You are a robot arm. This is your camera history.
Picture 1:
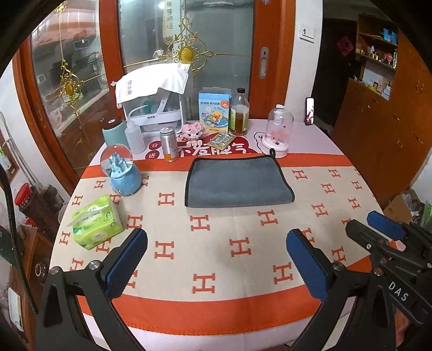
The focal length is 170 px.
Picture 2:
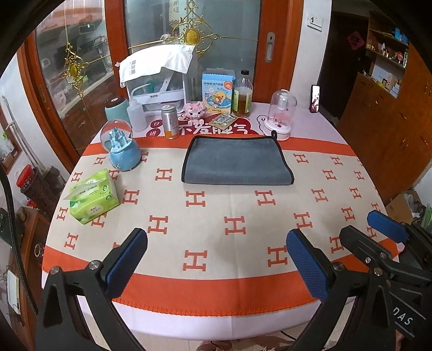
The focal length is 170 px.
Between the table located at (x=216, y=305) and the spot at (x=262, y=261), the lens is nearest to the table located at (x=216, y=305).
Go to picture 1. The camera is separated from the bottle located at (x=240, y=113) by 59.3 centimeters.
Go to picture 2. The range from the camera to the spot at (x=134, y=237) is 9.4 centimeters.
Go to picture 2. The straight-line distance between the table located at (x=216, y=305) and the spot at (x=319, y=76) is 103.1 centimeters.
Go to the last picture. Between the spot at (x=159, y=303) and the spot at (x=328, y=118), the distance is 315.7 centimeters.
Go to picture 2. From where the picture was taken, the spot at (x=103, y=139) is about 36.4 centimeters away.
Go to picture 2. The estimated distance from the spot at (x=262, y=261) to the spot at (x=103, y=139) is 48.9 centimeters.
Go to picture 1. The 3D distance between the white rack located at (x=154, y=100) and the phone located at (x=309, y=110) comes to 78.6 centimeters.
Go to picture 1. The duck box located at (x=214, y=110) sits 61.4 centimeters from the camera.
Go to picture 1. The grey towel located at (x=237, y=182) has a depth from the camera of 47.5 centimeters.
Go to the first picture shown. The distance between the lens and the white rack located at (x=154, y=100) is 57.5 centimeters.
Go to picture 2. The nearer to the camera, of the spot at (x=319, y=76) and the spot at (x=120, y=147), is the spot at (x=120, y=147).
